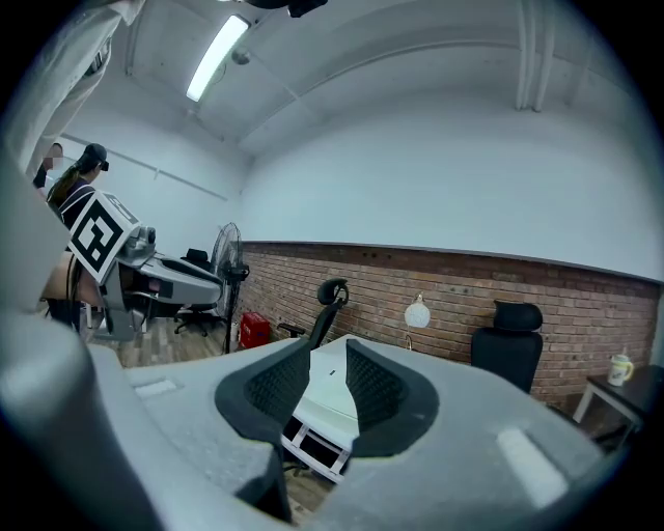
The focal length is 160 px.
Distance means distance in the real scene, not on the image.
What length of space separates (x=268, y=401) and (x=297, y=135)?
2.72 meters

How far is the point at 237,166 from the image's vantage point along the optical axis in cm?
241.7

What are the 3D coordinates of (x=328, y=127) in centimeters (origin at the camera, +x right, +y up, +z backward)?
(-1.8, 165.2, -155.6)

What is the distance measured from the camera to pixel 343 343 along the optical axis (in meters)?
0.91

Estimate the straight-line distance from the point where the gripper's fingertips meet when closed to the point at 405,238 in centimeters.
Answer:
97.4

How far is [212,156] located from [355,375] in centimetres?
337.3

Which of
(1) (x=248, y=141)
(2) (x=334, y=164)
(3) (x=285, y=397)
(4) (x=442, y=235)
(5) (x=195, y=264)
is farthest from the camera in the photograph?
(1) (x=248, y=141)

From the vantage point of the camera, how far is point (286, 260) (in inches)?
66.01

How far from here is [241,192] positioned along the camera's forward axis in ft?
8.46

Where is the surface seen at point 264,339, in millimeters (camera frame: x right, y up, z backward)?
(-720, -840, -1547)

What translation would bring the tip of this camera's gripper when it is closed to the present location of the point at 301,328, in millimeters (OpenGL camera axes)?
(-260, -560, -1292)

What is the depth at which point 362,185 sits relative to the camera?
1160 mm

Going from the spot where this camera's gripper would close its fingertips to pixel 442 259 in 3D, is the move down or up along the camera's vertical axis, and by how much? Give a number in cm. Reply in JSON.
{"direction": "up", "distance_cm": 7.4}

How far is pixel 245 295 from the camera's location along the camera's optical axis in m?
2.06

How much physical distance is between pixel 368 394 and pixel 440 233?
3.285 ft

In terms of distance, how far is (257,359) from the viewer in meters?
0.07

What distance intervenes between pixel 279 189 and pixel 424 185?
1.61 meters

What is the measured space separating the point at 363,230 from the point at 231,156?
9.626 feet

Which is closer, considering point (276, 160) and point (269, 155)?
point (276, 160)

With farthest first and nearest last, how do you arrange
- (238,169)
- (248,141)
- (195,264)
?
(238,169), (248,141), (195,264)

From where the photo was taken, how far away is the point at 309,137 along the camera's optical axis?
1.71 metres

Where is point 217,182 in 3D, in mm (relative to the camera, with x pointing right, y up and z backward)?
(-1933, 1395, -2186)

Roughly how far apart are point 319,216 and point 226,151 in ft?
8.28

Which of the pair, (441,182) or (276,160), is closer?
(441,182)

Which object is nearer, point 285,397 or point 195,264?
point 285,397

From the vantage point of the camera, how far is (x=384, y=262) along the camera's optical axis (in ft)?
3.62

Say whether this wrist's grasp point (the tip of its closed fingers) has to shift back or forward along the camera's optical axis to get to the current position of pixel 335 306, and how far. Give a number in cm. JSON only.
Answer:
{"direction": "forward", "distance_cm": 73.3}
